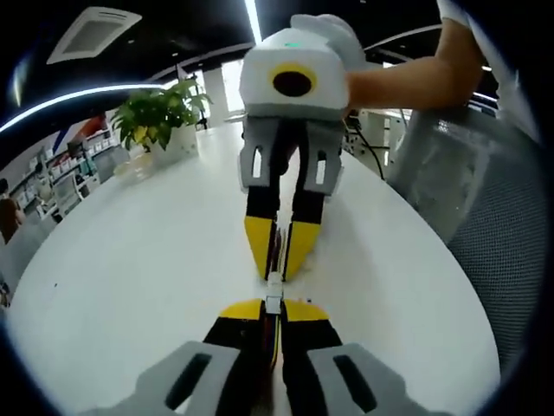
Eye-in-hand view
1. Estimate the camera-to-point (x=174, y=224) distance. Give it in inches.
The camera is separated from point (x=174, y=224) by 9.1 in.
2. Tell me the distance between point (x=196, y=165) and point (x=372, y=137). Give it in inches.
The Euclidean distance from point (x=196, y=165) to point (x=372, y=137) measures 130.2 in.
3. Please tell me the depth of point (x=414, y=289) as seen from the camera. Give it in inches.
The distance between the lens and point (x=414, y=289) is 4.3 in.
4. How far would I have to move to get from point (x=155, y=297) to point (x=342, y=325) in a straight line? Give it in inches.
In the real scene, point (x=155, y=297) and point (x=342, y=325) are separated by 6.3 in, point to point.
